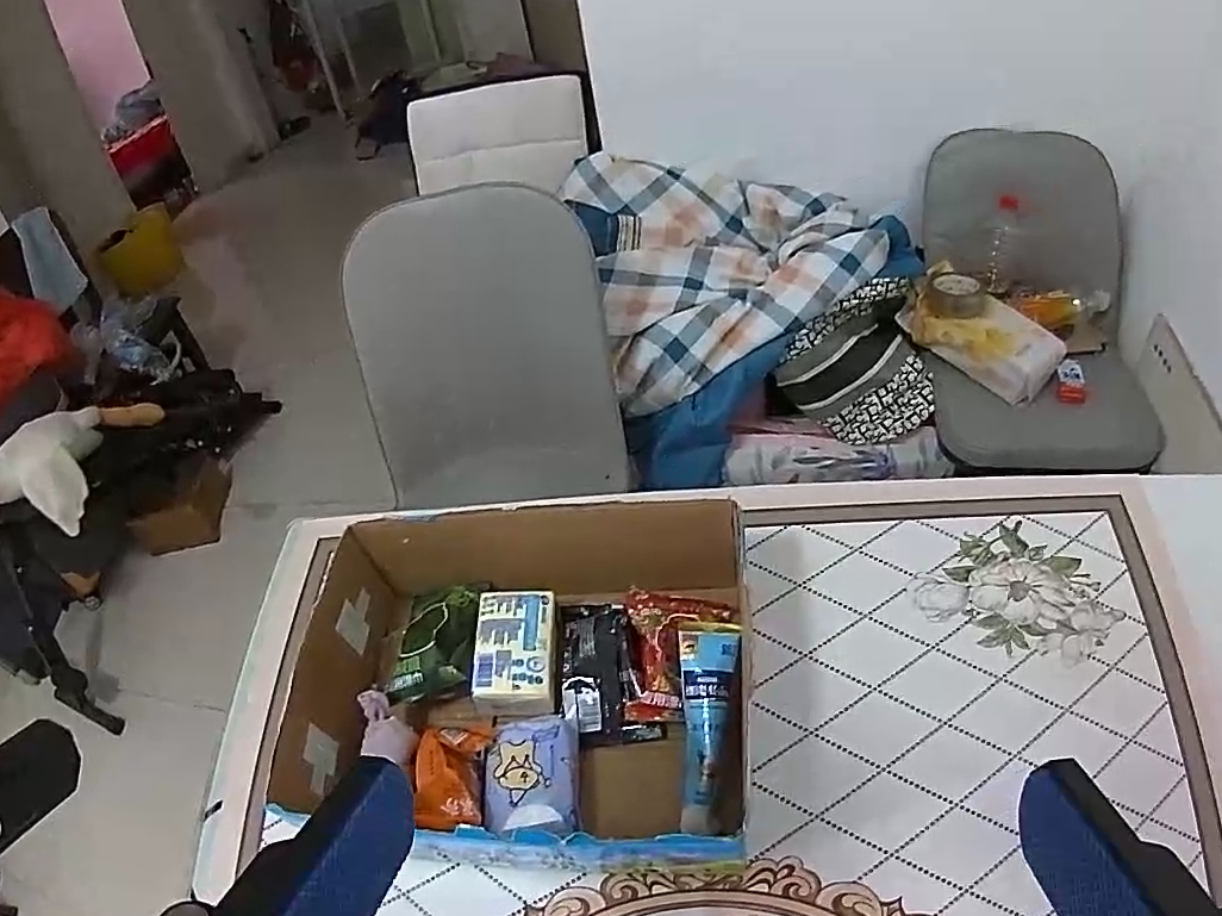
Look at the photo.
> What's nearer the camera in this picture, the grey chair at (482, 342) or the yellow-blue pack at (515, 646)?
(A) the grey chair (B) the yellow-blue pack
(B) the yellow-blue pack
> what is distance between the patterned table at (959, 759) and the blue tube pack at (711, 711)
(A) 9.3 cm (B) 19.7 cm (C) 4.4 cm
(B) 19.7 cm
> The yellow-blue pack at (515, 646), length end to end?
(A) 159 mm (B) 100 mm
(B) 100 mm
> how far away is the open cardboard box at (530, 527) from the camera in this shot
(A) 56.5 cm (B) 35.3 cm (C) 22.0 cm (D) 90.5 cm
(A) 56.5 cm
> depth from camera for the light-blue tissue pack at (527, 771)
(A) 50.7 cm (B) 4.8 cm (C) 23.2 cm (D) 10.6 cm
(A) 50.7 cm
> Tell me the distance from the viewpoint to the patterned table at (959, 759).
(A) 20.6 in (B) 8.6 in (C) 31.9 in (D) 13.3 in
(A) 20.6 in
